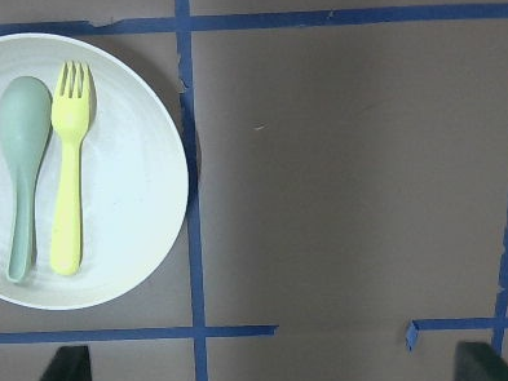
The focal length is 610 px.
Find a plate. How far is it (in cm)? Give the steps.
Location: (135, 175)
Opposite edges: (45, 34), (45, 308)
Span in the image = 308 - 34 = 274 px
Real span ≈ 20.0 cm
Distance from the camera = focal length * real span / span in the image = 610 * 20.0 / 274 = 44.5 cm
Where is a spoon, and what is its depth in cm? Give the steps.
Location: (26, 97)
Opposite edges: (24, 76), (24, 278)
Span in the image = 278 - 76 = 202 px
Real span ≈ 14.8 cm
Distance from the camera = focal length * real span / span in the image = 610 * 14.8 / 202 = 44.7 cm
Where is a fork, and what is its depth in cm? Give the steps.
Location: (75, 87)
Opposite edges: (60, 274), (74, 63)
Span in the image = sqrt((74 - 60)^2 + (274 - 63)^2) = 211 px
Real span ≈ 15.6 cm
Distance from the camera = focal length * real span / span in the image = 610 * 15.6 / 211 = 45.1 cm
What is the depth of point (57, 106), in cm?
41.7
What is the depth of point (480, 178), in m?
0.442
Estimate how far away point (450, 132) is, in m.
0.432
